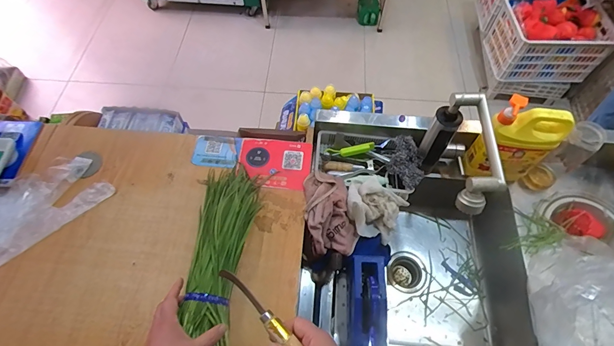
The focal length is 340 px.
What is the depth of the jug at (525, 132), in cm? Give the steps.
Endpoints: (465, 174), (572, 114)
Physical size ≈ 27.4 cm
Apparent size = √((572 − 465)² + (174 − 114)²) = 123 px
Distance = focal length × physical size / apparent size = 340 × 27.4 / 123 = 75.7 cm
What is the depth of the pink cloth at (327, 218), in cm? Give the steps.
Endpoints: (317, 170), (337, 252)
Physical size ≈ 17.2 cm
Apparent size = √((337 − 317)² + (252 − 170)²) = 84 px
Distance = focal length × physical size / apparent size = 340 × 17.2 / 84 = 69.6 cm
